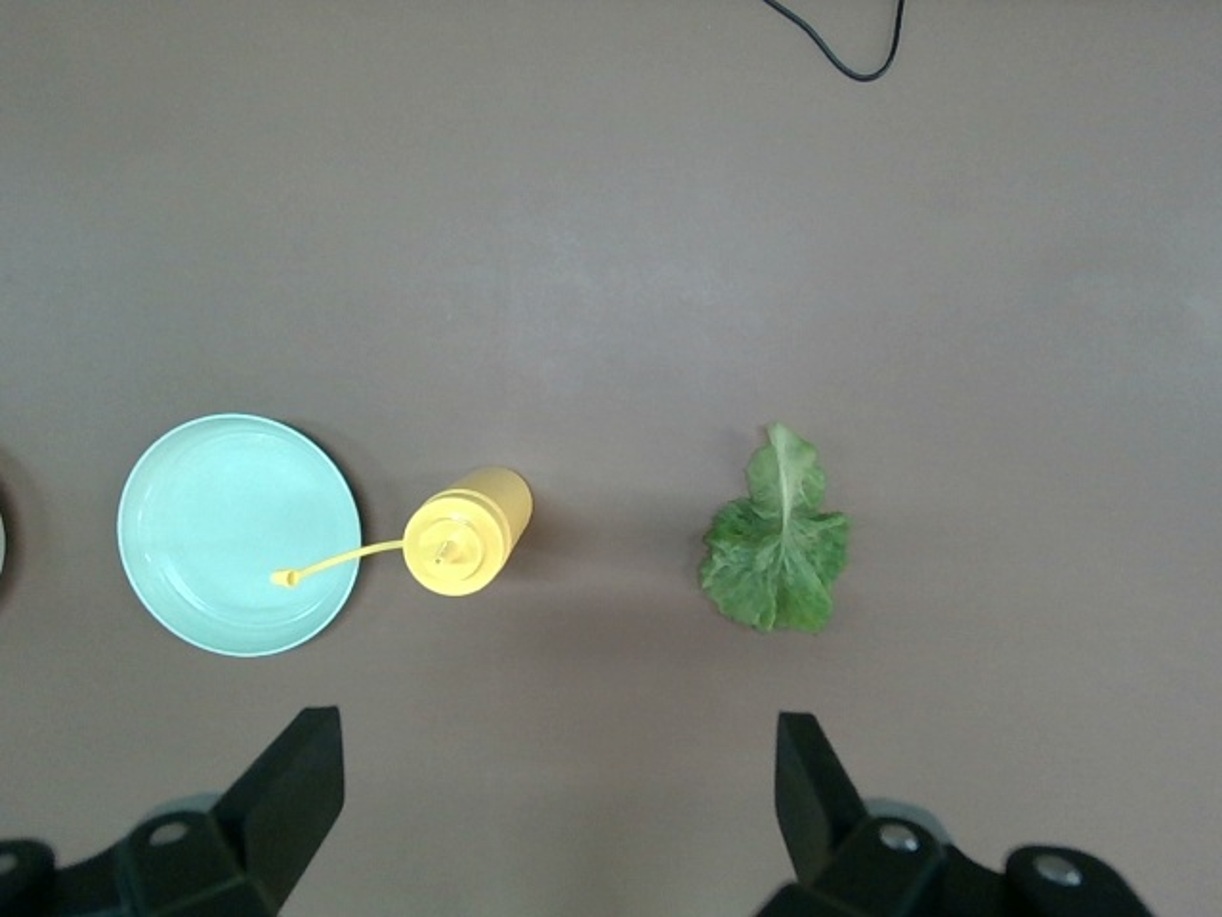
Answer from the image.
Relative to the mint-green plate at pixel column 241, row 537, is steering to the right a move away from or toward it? away from
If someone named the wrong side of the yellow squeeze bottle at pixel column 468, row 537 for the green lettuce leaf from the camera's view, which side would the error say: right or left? left
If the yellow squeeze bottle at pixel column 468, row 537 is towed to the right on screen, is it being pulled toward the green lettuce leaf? yes
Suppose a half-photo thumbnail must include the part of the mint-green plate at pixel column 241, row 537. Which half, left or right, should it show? left
